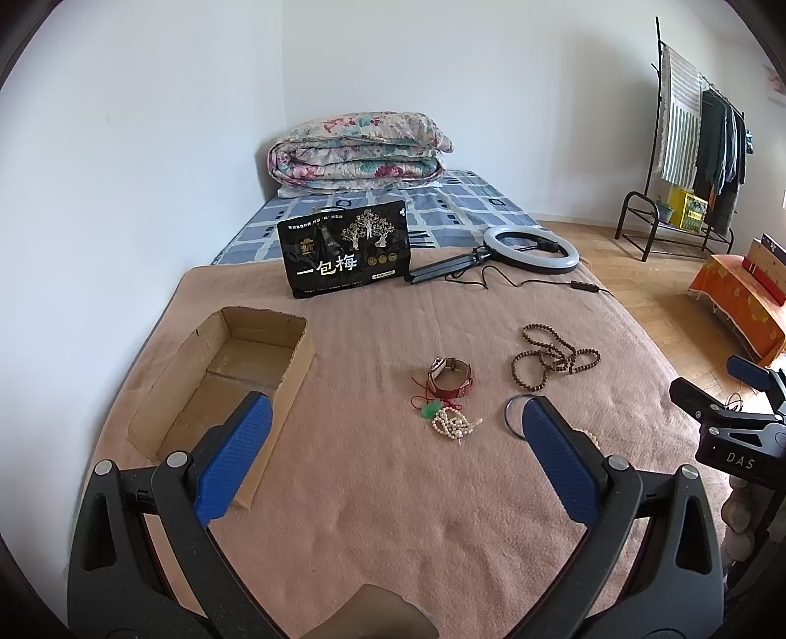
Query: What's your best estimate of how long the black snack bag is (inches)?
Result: 9.1in.
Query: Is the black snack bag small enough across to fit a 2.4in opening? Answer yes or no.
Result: No.
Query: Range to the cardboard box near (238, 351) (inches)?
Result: 16.6in.
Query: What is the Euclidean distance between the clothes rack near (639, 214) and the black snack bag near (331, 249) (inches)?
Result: 78.2in.
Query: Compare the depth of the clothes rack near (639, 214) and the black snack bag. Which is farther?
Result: The clothes rack.
